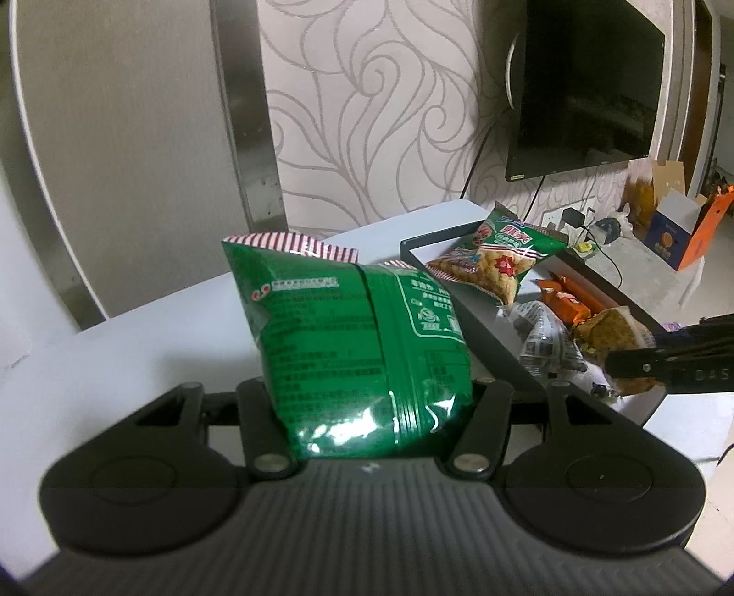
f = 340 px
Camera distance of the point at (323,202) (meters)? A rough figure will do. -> Close to 0.56 meters.
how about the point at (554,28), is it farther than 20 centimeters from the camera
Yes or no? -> Yes.
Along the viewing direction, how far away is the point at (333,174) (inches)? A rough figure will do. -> Approximately 21 inches.
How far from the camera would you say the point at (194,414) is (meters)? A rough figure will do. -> It's roughly 0.08 meters from the lens.
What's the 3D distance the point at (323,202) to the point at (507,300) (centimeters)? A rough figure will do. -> They're about 37 centimeters apart.
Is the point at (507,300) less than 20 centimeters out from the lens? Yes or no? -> No.
